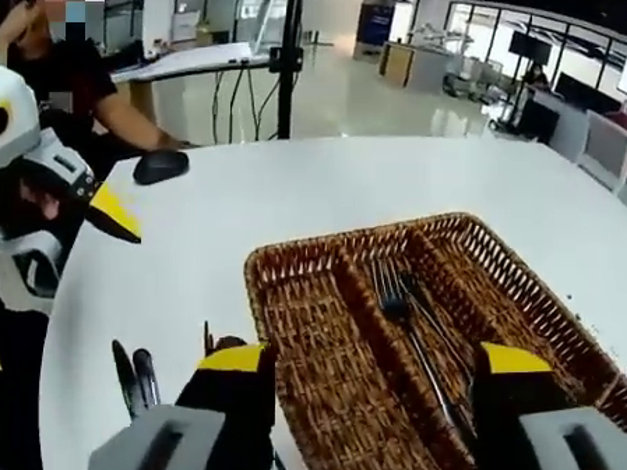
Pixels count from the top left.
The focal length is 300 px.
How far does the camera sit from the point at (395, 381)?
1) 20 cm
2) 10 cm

1

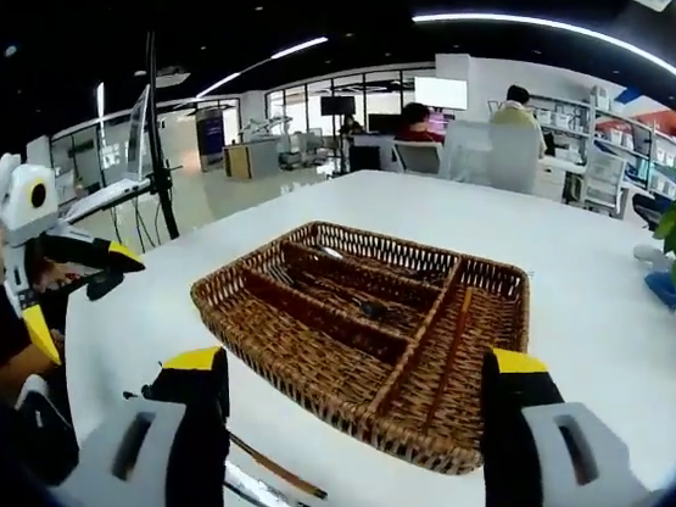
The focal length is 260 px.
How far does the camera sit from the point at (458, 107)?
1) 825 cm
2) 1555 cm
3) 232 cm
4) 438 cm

3

